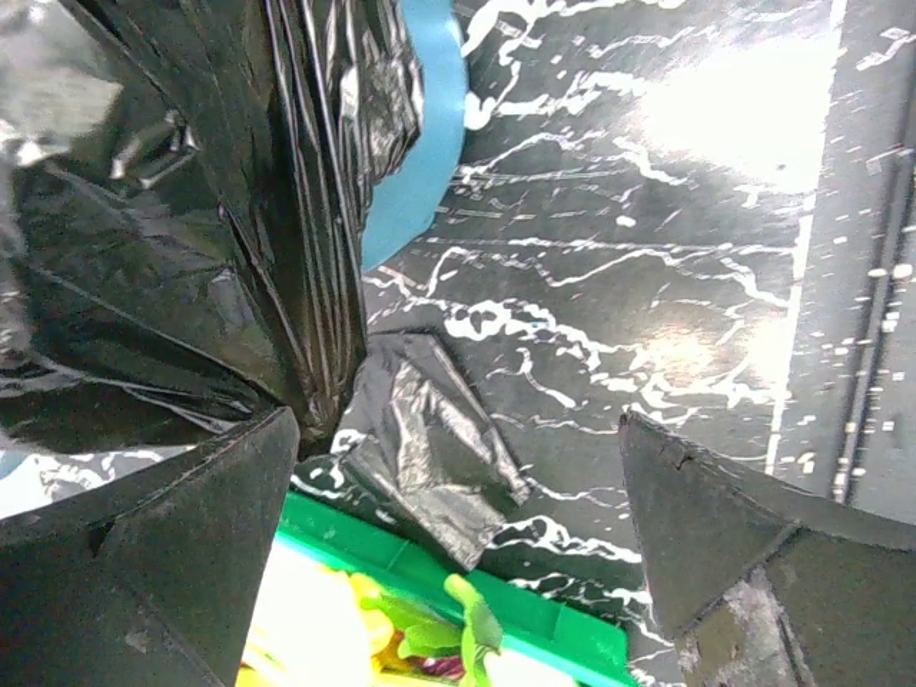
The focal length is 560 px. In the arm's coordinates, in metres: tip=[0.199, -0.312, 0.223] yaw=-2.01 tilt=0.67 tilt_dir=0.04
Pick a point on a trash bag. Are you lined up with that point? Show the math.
Trash bag: pixel (431, 458)
Going straight down, the gripper lands at: (574, 292)
Offset right in the image: about -0.092 m
Offset up in the image: about -0.127 m
Image right, in the arm's axes = (cos(yaw), sin(yaw)) = (cos(-2.01), sin(-2.01)) = (-0.425, -0.905)
Image up, in the arm's axes = (-sin(yaw), cos(yaw)) = (0.905, -0.425)
Move = offset right * image right + offset up * image up = -0.092 * (-0.425, -0.905) + (-0.127) * (0.905, -0.425) = (-0.076, 0.137) m
Target = tip + move = (0.199, -0.312) + (-0.076, 0.137) = (0.123, -0.175) m
Distance to move = sqrt((-0.076)^2 + 0.137^2) = 0.157 m
Lined up (within 0.02 m)? 0.157 >= 0.02, so no
